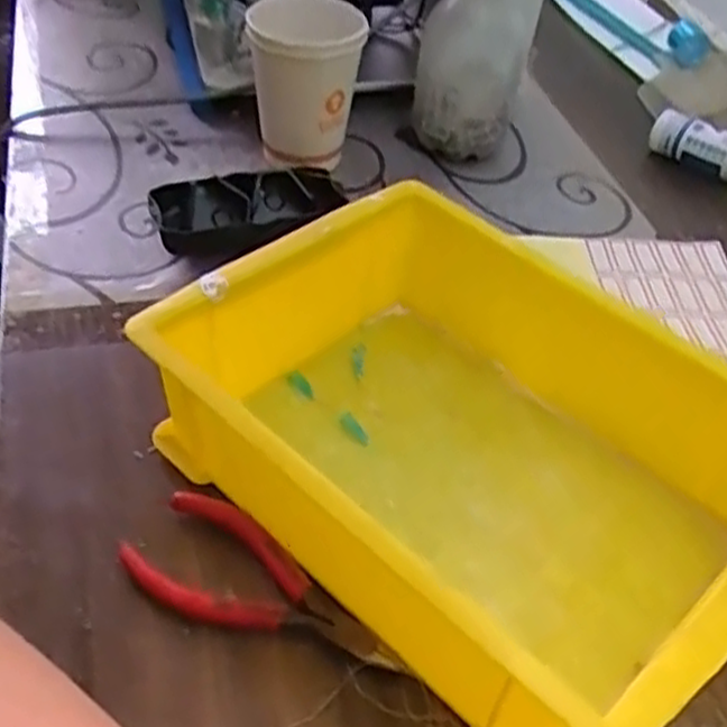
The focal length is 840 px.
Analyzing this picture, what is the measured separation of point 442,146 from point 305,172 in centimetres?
10.2

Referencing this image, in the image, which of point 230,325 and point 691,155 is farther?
point 691,155

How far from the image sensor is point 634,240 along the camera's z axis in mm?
545

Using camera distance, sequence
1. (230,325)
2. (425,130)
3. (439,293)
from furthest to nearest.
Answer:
(425,130) > (439,293) > (230,325)

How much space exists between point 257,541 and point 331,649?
0.054 m

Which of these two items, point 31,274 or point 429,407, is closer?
point 429,407

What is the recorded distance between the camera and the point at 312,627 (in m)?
0.328

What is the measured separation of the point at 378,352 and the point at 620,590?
16.7 cm

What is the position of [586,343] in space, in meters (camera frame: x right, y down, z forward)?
(0.111, -0.010, 0.423)

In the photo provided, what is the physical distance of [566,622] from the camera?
344 mm

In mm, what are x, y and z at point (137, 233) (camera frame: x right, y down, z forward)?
(-140, -80, 526)

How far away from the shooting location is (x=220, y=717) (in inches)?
12.11

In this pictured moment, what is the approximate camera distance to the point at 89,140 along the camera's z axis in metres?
0.595

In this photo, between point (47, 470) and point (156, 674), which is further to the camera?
point (47, 470)

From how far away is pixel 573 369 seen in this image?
0.431 metres

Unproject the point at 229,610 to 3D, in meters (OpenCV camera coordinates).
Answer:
(-0.052, 0.097, 0.327)

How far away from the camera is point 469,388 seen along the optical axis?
0.432 metres

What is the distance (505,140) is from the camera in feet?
1.971

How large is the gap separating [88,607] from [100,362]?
14.6 centimetres

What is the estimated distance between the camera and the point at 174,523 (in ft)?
1.191

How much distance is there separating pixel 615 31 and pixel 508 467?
1.734 ft

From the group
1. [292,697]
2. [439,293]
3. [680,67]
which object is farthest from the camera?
[680,67]

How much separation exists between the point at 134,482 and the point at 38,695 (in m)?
0.162
